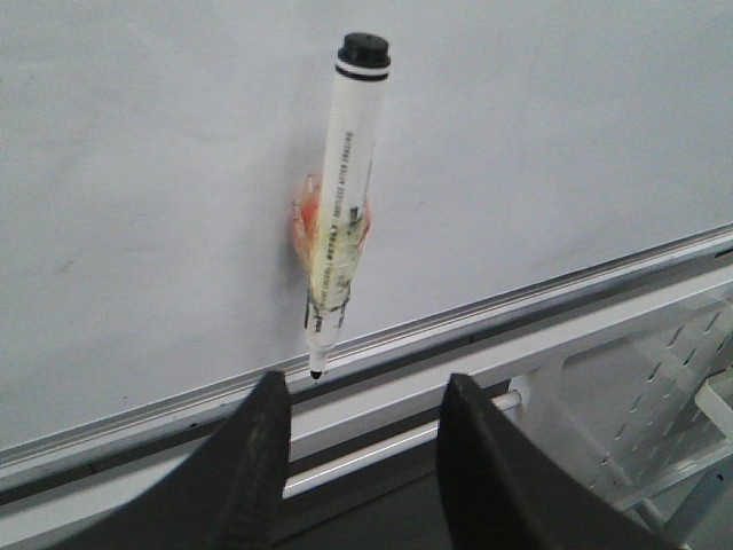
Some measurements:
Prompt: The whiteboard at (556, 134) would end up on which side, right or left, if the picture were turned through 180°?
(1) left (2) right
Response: 1

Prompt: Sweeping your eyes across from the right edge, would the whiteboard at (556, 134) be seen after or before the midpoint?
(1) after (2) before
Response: 2

